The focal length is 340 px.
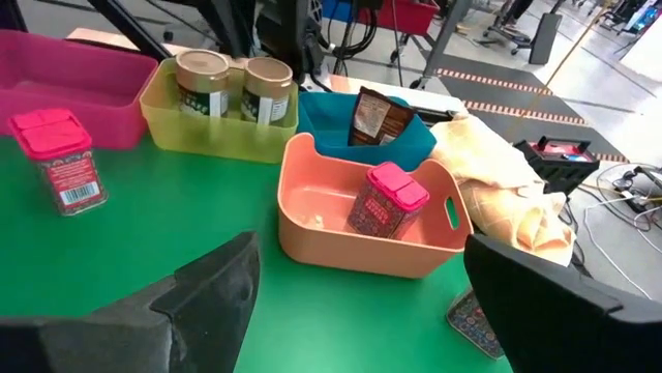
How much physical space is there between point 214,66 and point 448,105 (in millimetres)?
507

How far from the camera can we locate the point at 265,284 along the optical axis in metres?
0.34

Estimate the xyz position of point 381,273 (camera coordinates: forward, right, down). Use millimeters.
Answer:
(365, 49, 92)

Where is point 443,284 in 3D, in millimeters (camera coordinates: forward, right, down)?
(391, 126, 113)

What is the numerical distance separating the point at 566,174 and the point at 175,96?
198.8cm

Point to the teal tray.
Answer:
(321, 128)

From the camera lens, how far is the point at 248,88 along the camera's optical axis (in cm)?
40.6

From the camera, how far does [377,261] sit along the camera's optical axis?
34.4 cm

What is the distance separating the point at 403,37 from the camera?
306.5cm

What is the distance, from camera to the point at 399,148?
46.1 cm

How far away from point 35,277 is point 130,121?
0.612ft

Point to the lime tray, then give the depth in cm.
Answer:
(155,119), 39.1 cm

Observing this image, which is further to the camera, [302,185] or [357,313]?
[302,185]

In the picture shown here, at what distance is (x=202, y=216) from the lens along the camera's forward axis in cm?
37.3

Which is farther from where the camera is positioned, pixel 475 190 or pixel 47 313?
pixel 475 190

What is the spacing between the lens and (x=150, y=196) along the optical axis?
1.229ft

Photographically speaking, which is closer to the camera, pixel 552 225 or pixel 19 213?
pixel 19 213

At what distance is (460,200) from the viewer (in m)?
0.38

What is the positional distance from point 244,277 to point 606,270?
2325 millimetres

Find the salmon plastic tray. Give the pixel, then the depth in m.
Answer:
(310, 244), 0.321 m
